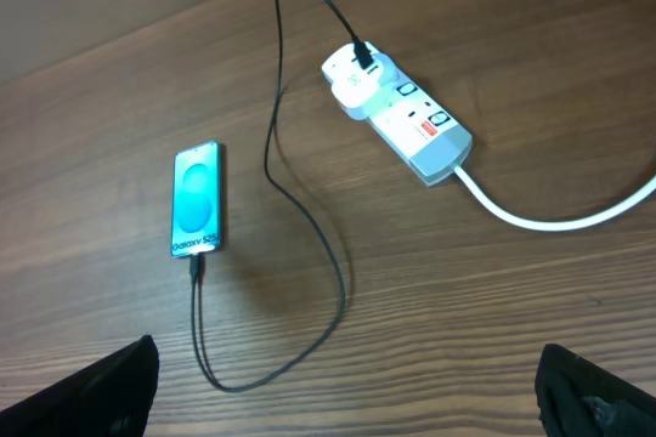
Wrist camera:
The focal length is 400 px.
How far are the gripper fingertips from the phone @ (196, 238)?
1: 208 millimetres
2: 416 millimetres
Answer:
2
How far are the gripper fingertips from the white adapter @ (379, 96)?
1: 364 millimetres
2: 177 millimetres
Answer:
1
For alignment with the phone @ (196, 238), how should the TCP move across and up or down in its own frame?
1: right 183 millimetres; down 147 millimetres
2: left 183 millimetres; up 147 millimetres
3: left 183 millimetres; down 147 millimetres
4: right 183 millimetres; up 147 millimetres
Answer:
3
